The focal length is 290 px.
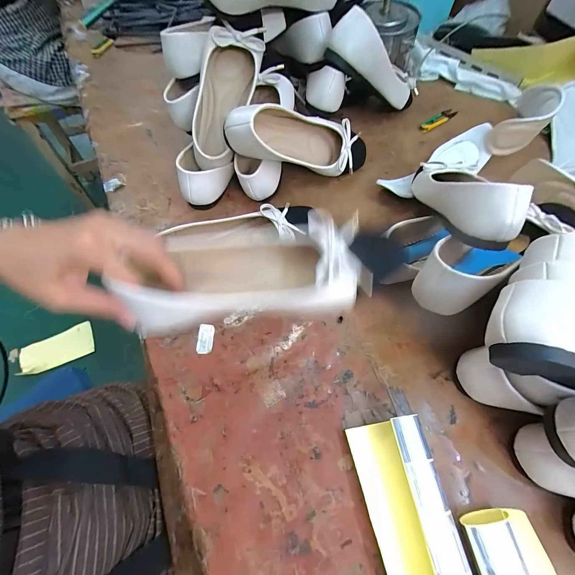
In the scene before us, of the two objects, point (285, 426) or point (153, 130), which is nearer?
point (285, 426)

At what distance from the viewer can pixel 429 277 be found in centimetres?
31.3

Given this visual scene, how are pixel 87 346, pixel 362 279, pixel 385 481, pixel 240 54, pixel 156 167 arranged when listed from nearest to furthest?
1. pixel 362 279
2. pixel 385 481
3. pixel 240 54
4. pixel 156 167
5. pixel 87 346

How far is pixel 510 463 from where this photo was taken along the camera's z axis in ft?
1.03

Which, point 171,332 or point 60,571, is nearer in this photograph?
point 60,571

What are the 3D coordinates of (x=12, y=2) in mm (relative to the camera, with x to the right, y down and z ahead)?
(-791, -820, 841)

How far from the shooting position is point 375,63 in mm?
456

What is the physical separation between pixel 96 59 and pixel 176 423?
2.986ft

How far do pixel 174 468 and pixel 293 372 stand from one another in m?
0.17

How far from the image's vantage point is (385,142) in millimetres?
554

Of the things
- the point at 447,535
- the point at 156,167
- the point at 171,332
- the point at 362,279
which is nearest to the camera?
the point at 362,279

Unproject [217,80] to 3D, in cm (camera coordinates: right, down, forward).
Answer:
(-11.3, -33.4, 47.3)

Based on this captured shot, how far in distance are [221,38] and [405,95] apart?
0.34 meters

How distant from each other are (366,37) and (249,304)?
1.458ft

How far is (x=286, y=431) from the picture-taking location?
333mm

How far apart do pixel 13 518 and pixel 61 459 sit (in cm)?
5.2

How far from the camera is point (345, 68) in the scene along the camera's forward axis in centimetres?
45.9

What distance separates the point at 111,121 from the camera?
0.60 m

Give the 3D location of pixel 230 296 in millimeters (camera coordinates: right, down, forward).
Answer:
(-45, 7, 229)

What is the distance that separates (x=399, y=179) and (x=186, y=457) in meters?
0.51

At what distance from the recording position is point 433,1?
677 mm

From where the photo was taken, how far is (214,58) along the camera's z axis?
0.47m

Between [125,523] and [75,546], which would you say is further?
[125,523]
